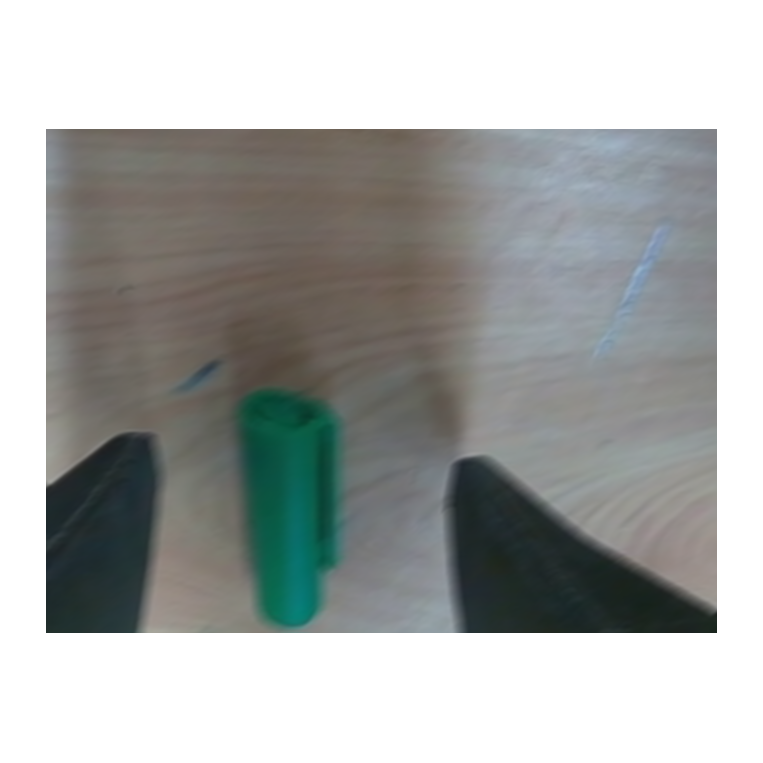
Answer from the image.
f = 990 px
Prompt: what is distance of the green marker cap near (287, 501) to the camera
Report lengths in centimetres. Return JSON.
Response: {"value_cm": 14.9}

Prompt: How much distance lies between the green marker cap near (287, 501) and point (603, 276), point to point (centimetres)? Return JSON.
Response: {"value_cm": 5.7}

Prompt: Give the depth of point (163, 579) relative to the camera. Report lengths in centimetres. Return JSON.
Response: {"value_cm": 16.9}

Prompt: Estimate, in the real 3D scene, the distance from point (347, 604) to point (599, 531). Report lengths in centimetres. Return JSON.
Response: {"value_cm": 4.5}

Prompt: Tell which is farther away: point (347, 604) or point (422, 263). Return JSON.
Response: {"value": "point (347, 604)"}

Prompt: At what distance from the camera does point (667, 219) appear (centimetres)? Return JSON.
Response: {"value_cm": 13.9}

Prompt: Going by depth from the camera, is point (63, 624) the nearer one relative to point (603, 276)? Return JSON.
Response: {"value": true}

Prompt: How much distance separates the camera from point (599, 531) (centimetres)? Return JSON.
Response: {"value_cm": 16.9}

